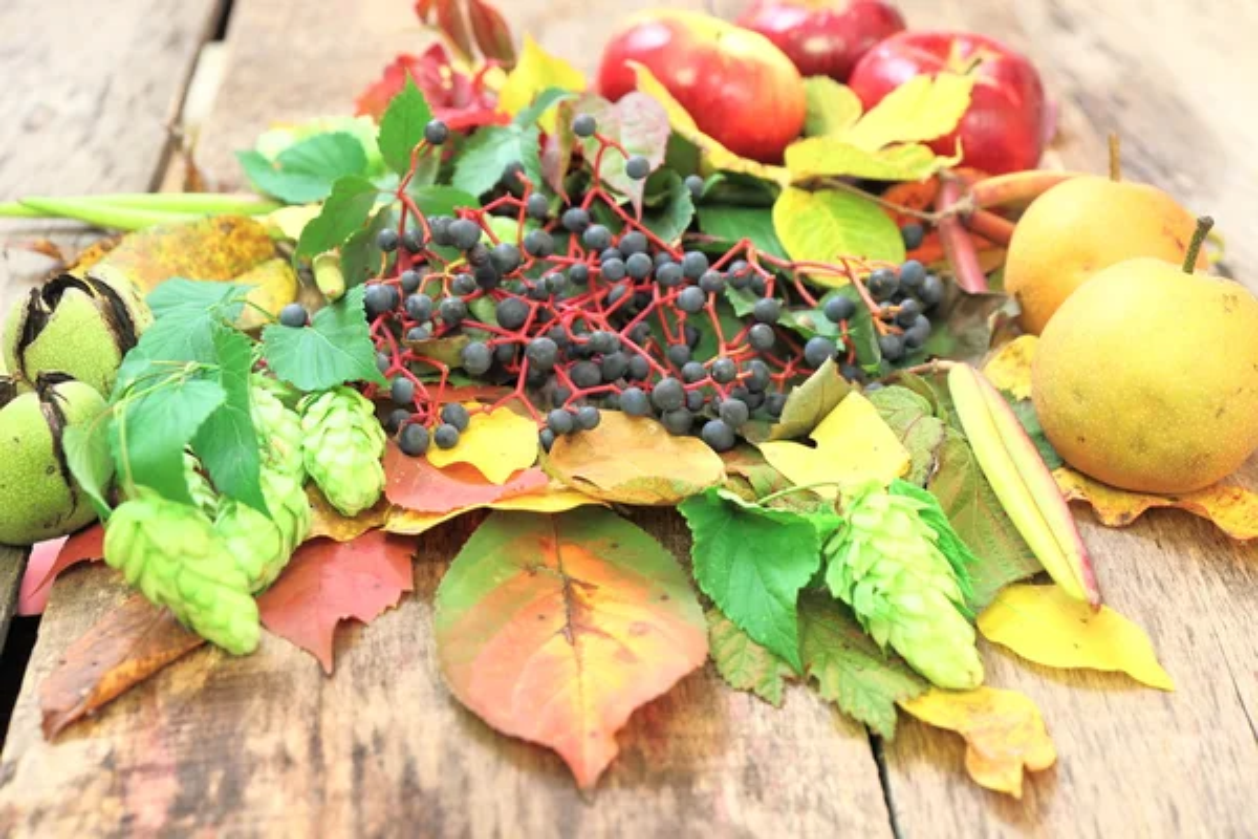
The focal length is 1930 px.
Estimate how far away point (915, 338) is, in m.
0.563
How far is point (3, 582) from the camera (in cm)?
49.7
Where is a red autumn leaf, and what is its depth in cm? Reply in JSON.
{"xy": [565, 630], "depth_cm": 46.6}
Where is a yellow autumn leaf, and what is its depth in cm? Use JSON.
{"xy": [1070, 634], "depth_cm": 48.2}
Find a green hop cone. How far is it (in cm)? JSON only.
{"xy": [904, 586], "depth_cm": 46.3}
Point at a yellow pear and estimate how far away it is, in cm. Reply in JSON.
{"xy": [1089, 240], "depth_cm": 57.0}
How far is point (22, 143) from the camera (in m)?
0.702
